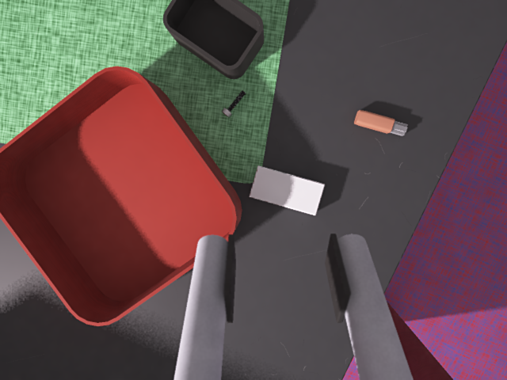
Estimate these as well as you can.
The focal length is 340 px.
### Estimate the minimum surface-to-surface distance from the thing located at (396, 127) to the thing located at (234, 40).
approximately 4.9 inches

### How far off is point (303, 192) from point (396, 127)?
approximately 4.6 inches

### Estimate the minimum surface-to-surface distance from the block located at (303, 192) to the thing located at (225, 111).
approximately 2.4 inches

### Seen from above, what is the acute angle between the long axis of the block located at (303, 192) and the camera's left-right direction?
approximately 15 degrees

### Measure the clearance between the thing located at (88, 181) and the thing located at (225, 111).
approximately 1.5 inches

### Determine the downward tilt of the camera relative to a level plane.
approximately 85 degrees

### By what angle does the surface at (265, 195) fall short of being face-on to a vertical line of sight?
approximately 0 degrees

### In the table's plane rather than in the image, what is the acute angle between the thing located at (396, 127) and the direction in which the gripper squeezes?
approximately 16 degrees

